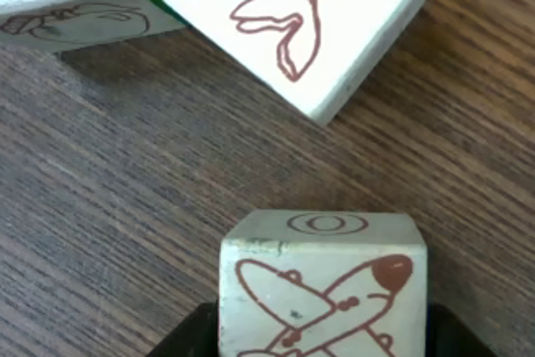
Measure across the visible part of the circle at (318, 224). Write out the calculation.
Real span ~ 1.4 cm
Edges: (288, 224), (367, 224)
Span in the image = 367 - 288 = 79 px
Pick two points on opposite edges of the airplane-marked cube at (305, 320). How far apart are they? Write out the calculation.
Real span ~ 3.0 cm
Edges: (220, 320), (424, 320)
Span in the image = 424 - 220 = 204 px
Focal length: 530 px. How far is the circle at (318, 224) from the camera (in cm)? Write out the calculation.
Distance = focal length * real span / span in the image = 530 * 1.4 / 79 = 9.4 cm
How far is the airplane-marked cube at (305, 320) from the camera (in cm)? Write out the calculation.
Distance = focal length * real span / span in the image = 530 * 3.0 / 204 = 7.8 cm
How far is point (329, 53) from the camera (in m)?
0.076
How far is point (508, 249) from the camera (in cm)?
10.4
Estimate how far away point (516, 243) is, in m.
0.104
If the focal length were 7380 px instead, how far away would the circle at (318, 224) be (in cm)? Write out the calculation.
Distance = focal length * real span / span in the image = 7380 * 1.4 / 79 = 130.8 cm
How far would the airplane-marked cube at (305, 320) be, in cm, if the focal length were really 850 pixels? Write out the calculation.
Distance = focal length * real span / span in the image = 850 * 3.0 / 204 = 12.5 cm
